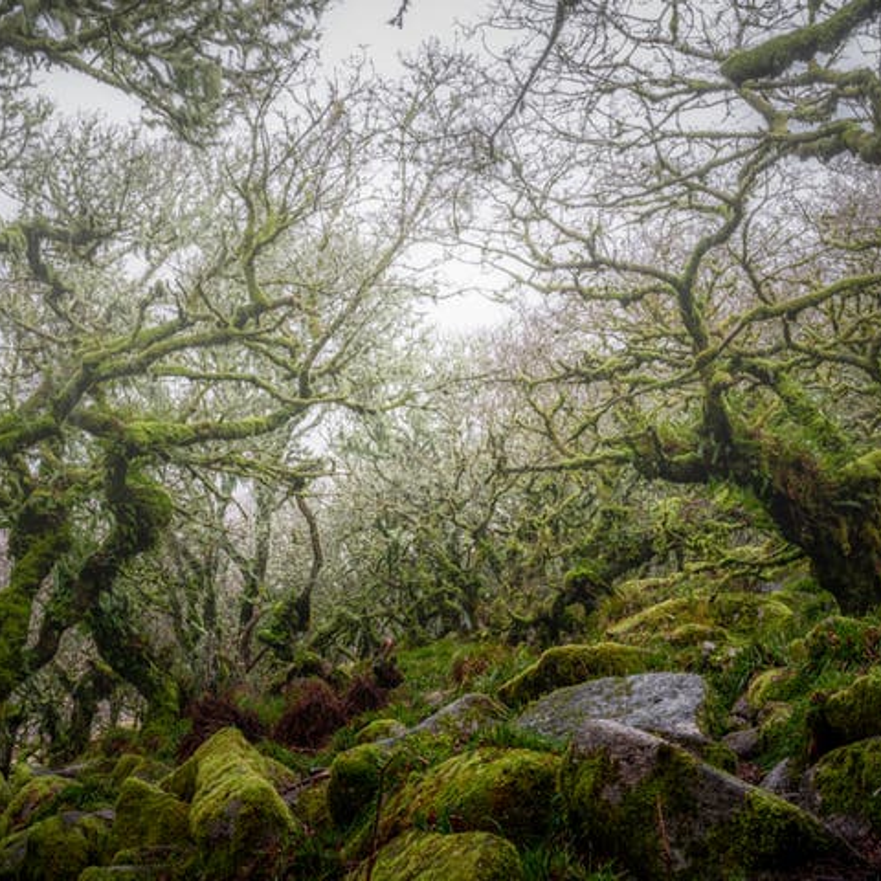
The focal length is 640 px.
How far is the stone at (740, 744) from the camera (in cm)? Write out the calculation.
Edge pixels: (723, 741), (761, 741)
Real size ≈ 30.5 cm
Size in pixels = 761 − 723 = 38 px
Depth = focal length × real size / size in pixels = 640 × 30.5 / 38 = 513.7 cm
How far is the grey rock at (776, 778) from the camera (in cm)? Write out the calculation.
Edge pixels: (784, 758), (784, 795)
Real size ≈ 24.3 cm
Size in pixels = 795 − 758 = 37 px
Depth = focal length × real size / size in pixels = 640 × 24.3 / 37 = 420.3 cm
